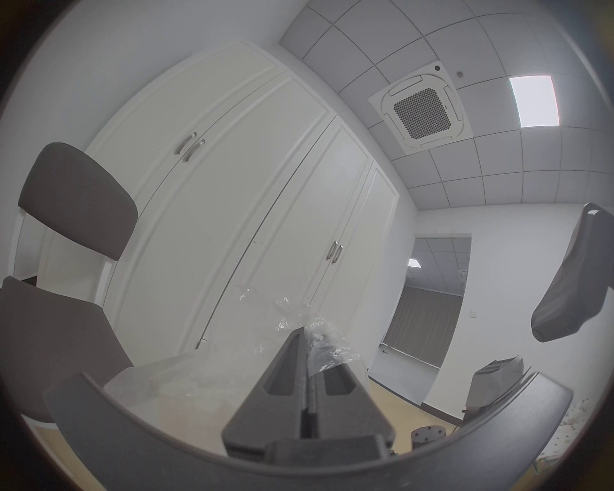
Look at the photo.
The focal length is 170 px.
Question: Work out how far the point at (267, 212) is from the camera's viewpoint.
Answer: 65.9 cm

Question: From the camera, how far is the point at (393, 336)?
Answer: 571.2 cm

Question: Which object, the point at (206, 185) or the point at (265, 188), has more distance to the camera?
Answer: the point at (265, 188)

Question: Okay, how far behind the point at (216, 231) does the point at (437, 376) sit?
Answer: 297.4 cm

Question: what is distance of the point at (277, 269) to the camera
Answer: 69.6 cm

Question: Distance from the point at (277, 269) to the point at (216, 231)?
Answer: 29.2 cm

